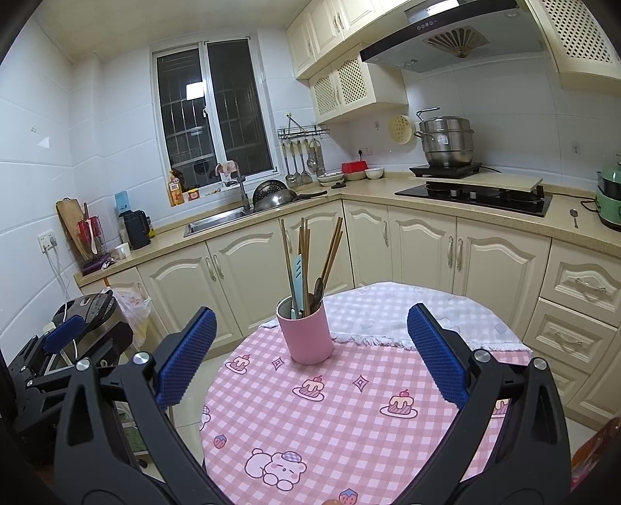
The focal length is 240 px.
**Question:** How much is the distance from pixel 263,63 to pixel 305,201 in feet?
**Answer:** 4.3

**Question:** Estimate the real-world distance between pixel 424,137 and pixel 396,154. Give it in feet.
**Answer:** 2.2

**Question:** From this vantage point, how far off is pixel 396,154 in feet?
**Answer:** 5.5

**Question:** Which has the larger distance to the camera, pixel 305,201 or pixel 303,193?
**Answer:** pixel 303,193

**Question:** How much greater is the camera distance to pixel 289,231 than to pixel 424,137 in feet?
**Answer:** 1.2

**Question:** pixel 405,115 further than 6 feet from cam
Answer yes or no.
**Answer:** no

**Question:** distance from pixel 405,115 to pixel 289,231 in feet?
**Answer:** 3.8

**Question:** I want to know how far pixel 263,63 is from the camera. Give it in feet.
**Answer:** 5.2

